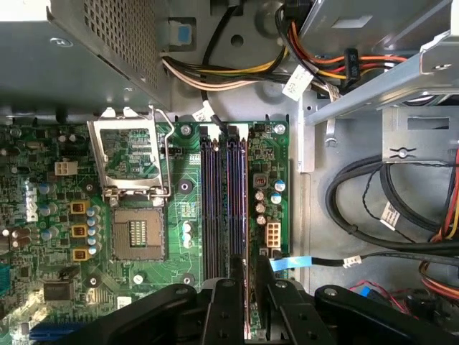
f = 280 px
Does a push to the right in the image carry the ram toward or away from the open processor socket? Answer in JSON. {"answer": "away from"}
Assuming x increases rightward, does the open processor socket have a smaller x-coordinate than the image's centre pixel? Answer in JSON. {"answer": "yes"}
